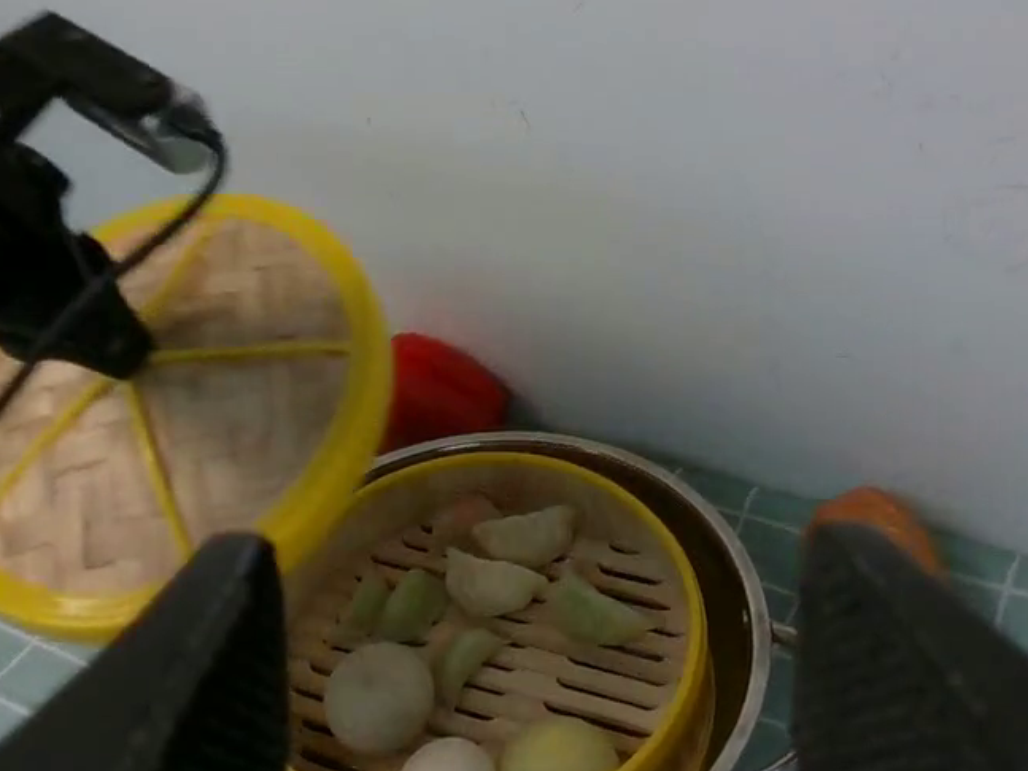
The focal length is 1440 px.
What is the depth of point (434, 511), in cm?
75.5
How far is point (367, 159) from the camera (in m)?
0.834
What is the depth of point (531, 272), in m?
0.824
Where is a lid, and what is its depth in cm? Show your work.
Location: (118, 468)
Opposite edges: (21, 622), (356, 267)
Span in the image = √((356 − 21)² + (622 − 267)²) = 488 px
Real span ≈ 19.3 cm
Depth = focal length × real span ÷ span in the image = 1440 × 19.3 ÷ 488 = 57.0 cm
